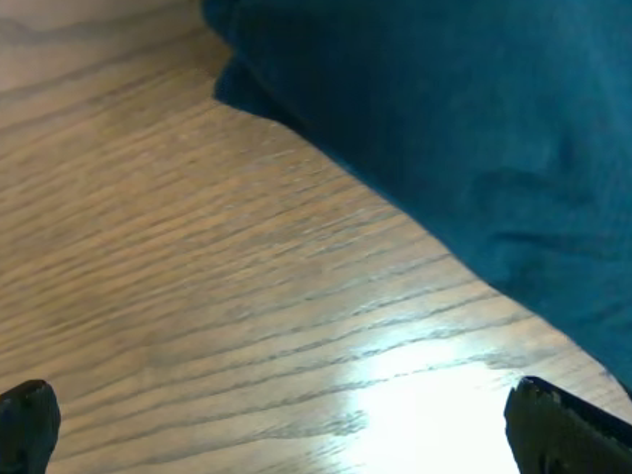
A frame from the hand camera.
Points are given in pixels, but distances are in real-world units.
Checking: how far is the spot at (534, 83) from the spot at (426, 26)?
Answer:
Just about 51 millimetres.
Quick one: depth of the spot at (558, 306)?
Answer:
Roughly 217 millimetres.
Depth estimate for the spot at (599, 250), please.
Answer:
About 213 millimetres from the camera.
What's the range from the camera to the spot at (239, 41)?
Answer:
205 millimetres from the camera.
